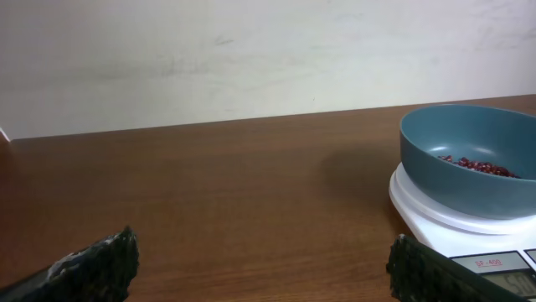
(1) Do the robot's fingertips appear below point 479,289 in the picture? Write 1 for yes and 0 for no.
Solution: 0
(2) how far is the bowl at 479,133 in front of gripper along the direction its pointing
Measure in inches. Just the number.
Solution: 10.1
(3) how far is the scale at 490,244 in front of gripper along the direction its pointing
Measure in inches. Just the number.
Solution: 5.0
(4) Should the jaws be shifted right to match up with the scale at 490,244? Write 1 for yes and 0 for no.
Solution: 1
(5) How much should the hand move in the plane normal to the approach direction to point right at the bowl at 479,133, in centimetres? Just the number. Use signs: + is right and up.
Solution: (27.6, -6.2)
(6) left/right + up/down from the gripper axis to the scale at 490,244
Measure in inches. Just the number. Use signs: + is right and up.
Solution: (8.6, -4.9)
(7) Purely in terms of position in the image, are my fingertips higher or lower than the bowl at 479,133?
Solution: lower
